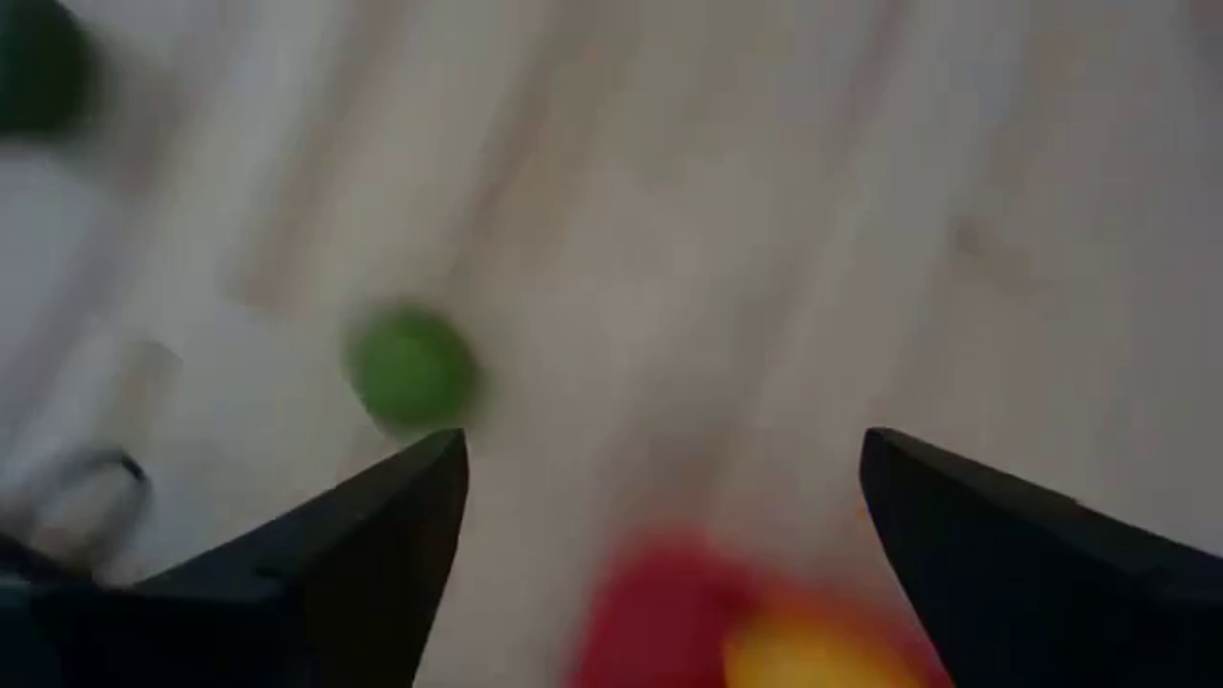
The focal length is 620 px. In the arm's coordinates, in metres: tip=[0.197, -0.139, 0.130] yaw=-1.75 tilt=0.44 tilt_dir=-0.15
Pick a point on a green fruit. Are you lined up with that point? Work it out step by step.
Green fruit: at (413, 373)
Spot straight below the gripper: (648, 428)
Offset right in the image ≈ -0.084 m
Offset up in the image ≈ 0.021 m
Image right, in the arm's axes = (cos(yaw), sin(yaw)) = (cos(-1.75), sin(-1.75)) = (-0.178, -0.984)
Image up, in the arm's axes = (-sin(yaw), cos(yaw)) = (0.984, -0.178)
Move = offset right * image right + offset up * image up = -0.084 * (-0.178, -0.984) + 0.021 * (0.984, -0.178) = (0.036, 0.079) m
Goal = tip + move = (0.197, -0.139) + (0.036, 0.079) = (0.233, -0.060) m
Length of the move = sqrt(0.036^2 + 0.079^2) = 0.087 m
Lined up (within 0.02 m)? 0.087 >= 0.02, so no
